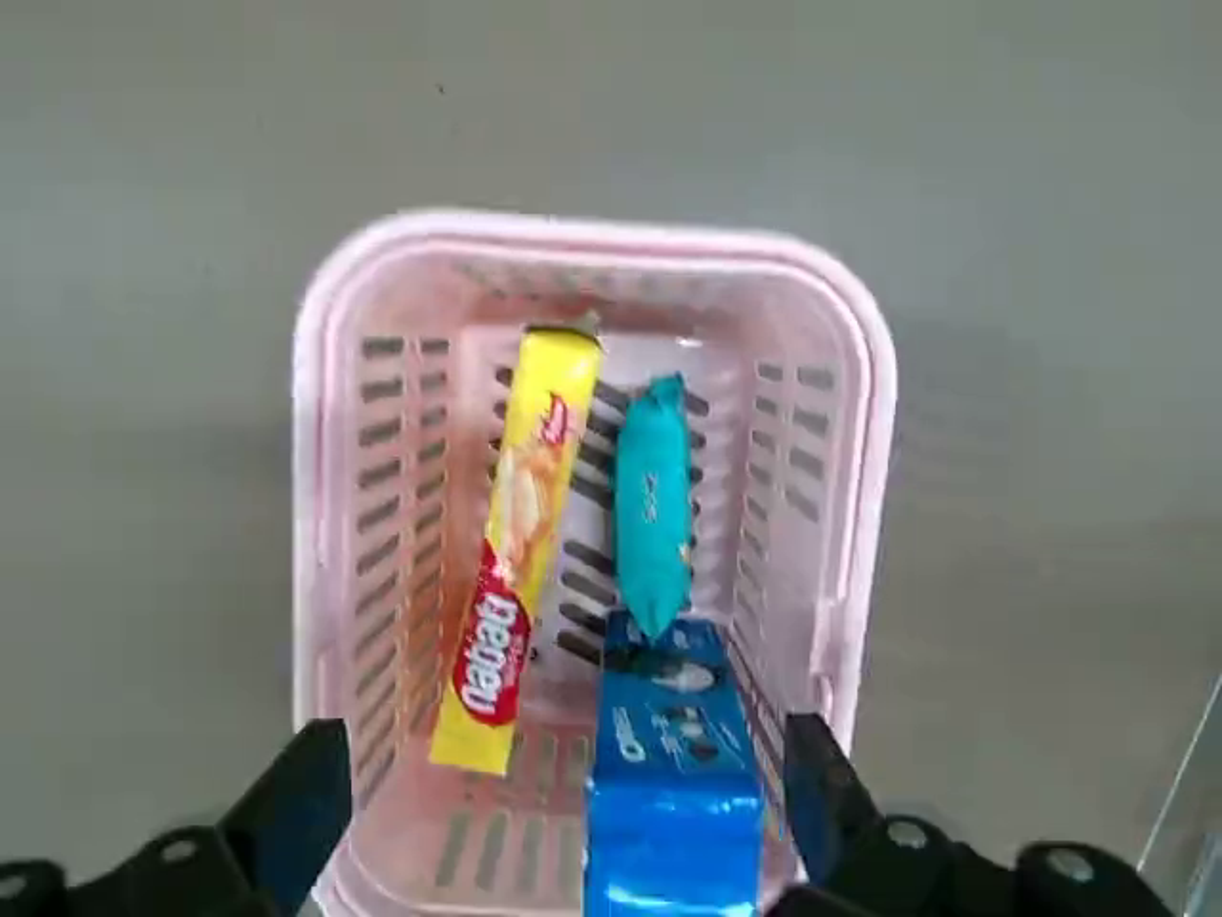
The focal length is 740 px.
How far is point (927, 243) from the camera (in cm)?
38.4
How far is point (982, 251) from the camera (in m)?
0.384
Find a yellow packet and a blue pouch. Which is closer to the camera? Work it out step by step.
Yellow packet: at (558, 358), depth ≈ 29.7 cm
Blue pouch: at (652, 449), depth ≈ 34.9 cm
Compare the depths: 29.7 < 34.9
Closer to the camera: yellow packet
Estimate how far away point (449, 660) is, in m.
0.409
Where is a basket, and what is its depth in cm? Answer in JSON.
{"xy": [413, 316], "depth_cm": 30.6}
